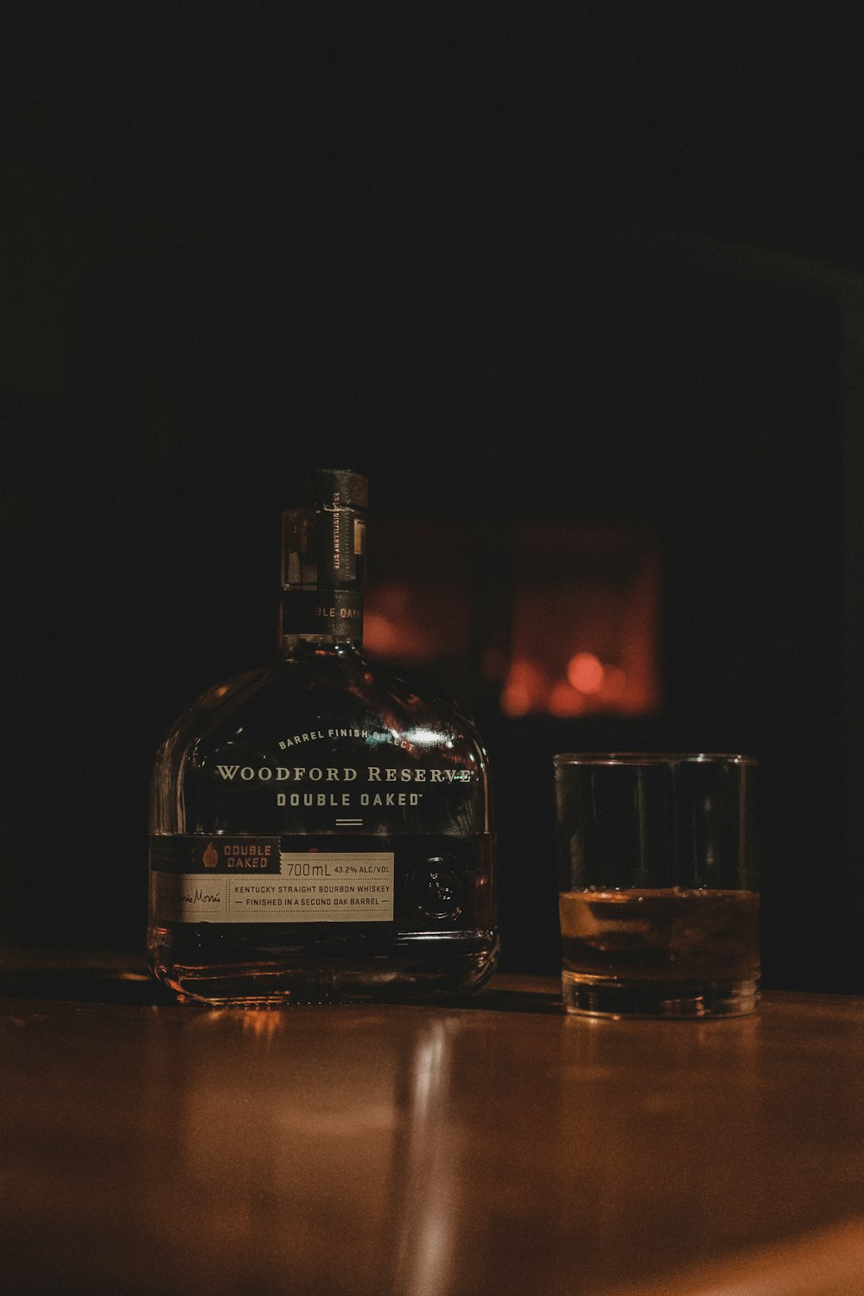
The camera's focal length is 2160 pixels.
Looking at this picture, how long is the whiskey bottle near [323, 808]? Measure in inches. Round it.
~8 in
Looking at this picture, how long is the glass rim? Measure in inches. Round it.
~3 in
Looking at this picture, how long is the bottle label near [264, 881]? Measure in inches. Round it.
~4 in
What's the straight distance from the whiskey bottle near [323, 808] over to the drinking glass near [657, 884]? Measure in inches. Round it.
~5 in
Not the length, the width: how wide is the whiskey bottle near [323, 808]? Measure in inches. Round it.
~5 in
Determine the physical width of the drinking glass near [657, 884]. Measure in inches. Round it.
~3 in
